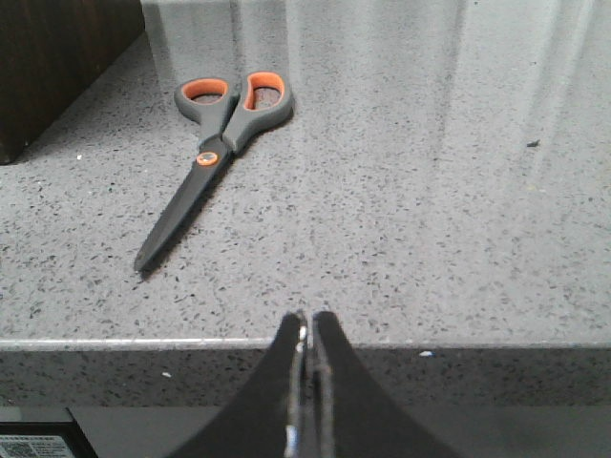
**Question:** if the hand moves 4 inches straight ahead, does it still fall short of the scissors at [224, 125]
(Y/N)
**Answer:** Y.

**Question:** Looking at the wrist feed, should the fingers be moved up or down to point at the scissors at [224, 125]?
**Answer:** Up.

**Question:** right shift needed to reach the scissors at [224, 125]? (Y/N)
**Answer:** N.

